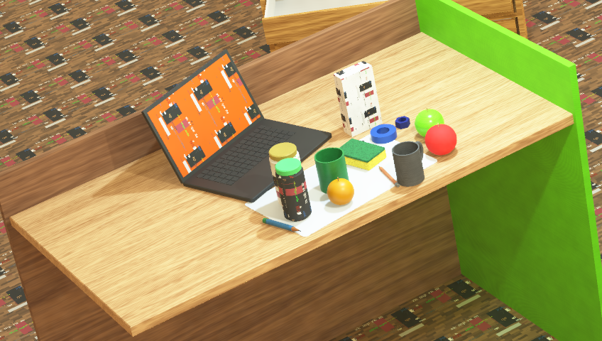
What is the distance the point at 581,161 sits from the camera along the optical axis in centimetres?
531.7

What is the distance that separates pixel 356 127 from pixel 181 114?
0.433m

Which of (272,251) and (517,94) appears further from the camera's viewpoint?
(517,94)

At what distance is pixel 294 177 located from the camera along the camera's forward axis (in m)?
4.990

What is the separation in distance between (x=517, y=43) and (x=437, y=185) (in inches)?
18.63

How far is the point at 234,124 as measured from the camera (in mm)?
5423

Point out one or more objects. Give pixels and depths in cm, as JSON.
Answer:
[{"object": "box", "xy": [358, 99], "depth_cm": 532.0}]

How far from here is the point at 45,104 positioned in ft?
24.779

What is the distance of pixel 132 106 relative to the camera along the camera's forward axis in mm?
7421

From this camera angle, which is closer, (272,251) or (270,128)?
(272,251)

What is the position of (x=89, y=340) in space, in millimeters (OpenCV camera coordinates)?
(-547, 439, 5583)

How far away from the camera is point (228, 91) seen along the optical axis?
542.8cm

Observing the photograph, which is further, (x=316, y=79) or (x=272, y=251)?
(x=316, y=79)

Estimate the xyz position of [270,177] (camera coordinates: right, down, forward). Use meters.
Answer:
(-0.073, 0.018, 5.226)

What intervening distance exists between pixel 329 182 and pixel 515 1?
2032mm

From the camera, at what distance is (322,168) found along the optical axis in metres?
5.102

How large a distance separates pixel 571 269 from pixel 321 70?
0.829m

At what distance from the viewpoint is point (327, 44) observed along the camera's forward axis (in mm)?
5640
